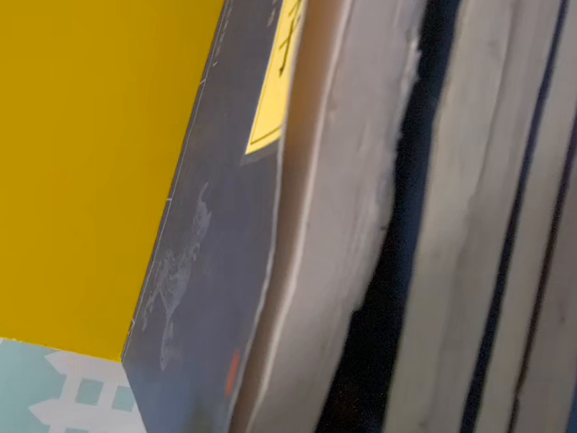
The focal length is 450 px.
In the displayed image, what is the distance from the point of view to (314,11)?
79 mm

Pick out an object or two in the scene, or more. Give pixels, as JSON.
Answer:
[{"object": "top navy book", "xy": [207, 242]}]

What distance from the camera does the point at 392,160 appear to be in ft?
0.269

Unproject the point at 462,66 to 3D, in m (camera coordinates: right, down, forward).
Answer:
(0.029, -0.025, 0.085)

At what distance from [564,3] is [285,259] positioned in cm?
7.7

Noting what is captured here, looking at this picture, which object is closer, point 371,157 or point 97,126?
point 371,157

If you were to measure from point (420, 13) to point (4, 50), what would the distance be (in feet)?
0.479

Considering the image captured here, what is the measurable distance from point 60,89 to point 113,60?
0.025 meters

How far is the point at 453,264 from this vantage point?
88mm

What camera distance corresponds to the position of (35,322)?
0.162 meters

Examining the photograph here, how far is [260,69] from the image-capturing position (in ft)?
0.417

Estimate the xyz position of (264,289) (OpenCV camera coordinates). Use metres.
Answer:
(-0.005, 0.011, 0.077)

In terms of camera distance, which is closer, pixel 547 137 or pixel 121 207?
pixel 547 137

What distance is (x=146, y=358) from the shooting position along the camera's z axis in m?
0.149

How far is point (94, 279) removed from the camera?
0.174m

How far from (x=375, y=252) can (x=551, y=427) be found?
5.8 cm

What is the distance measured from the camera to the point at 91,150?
171mm
